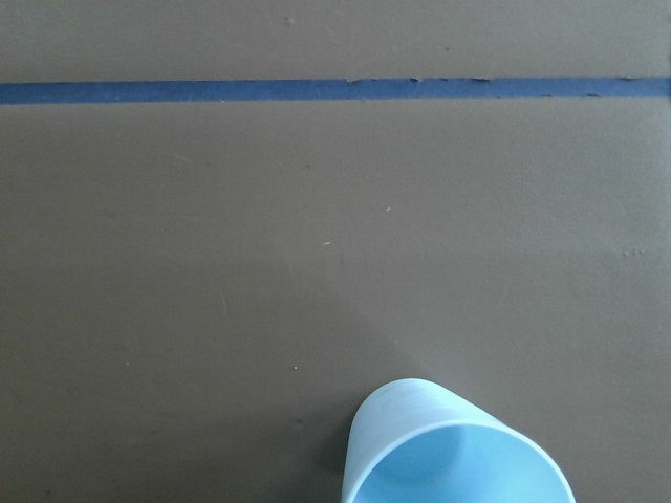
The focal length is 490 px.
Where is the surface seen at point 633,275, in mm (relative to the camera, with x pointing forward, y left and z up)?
(239, -146, -10)

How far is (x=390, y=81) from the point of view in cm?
23.3

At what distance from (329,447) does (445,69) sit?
0.190 m

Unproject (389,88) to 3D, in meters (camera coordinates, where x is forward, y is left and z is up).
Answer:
(0.233, -0.026, 0.079)

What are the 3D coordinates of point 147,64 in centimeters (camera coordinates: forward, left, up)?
(22.7, 8.8, 8.9)

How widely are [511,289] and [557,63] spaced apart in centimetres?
11.3

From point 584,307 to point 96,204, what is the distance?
0.237 m

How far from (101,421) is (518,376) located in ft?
0.652

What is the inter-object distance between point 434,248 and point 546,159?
70mm

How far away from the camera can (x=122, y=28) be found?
0.743 ft

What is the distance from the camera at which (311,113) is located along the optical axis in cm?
23.1

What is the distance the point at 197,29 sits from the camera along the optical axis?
228mm

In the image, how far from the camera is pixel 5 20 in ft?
0.733

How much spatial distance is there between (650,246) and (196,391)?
0.231 metres

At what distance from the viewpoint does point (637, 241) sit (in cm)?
23.9

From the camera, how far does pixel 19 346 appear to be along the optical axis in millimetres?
225

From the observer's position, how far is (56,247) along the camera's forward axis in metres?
0.225

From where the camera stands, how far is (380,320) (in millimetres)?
233
